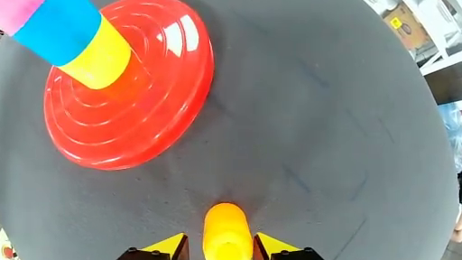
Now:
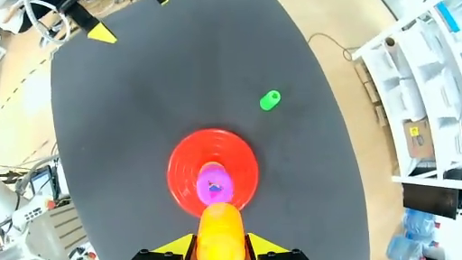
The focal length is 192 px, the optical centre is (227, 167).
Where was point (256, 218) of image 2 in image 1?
[241, 116]
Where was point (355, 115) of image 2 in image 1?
hidden
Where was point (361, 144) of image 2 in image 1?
hidden
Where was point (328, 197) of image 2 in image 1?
[358, 42]
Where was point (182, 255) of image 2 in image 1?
on the gripper
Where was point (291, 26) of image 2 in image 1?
out of view
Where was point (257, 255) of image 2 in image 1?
on the gripper
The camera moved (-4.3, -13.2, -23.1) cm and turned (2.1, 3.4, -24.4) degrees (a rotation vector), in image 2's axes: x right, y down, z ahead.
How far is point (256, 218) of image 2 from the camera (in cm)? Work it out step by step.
In image 1: (241, 116)
Lens distortion: small
With the camera's turn undone = (241, 116) rotated by (-2.1, -3.4, 24.4) degrees = (248, 131)
Disparity in y = 131 - 218 = -87 px
Pixels from centre = 131 - 167 = -36 px
Depth = (focal length · move down - pixels from centre · move ahead) / disparity = (192 · (-13.2) - (-36) · (-23.1)) / (-87) = (-2534.4 - 831.6) / (-87) = -3366 / (-87) = 38.7 cm
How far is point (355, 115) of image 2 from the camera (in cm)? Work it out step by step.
In image 1: hidden, so can't triangulate
Depth ≈ 116.7 cm
